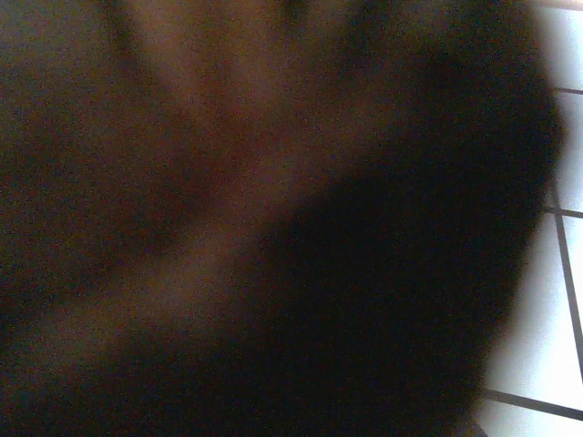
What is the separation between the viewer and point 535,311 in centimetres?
16.6

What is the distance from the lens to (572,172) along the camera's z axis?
0.205 metres

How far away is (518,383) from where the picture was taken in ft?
0.496

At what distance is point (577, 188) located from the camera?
200 mm

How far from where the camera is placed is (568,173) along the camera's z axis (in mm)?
204

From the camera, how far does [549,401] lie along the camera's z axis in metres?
0.148

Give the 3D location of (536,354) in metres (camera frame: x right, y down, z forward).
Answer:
(0.108, 0.058, 0.157)

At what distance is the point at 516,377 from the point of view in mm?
152

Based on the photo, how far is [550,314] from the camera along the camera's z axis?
0.165 metres

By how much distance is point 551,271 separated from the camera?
176mm

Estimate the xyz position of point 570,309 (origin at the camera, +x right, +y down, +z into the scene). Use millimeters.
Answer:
(130, 41, 166)
